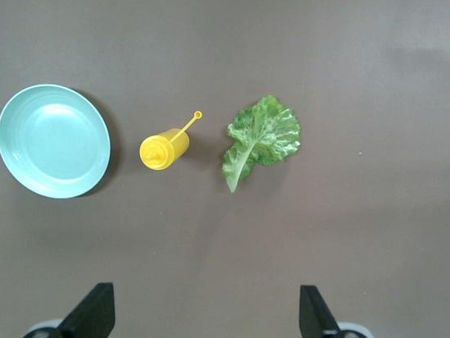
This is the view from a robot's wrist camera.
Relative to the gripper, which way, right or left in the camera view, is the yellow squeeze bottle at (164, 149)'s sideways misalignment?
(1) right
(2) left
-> (2) left
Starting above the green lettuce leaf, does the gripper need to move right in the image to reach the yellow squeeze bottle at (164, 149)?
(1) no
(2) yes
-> (1) no
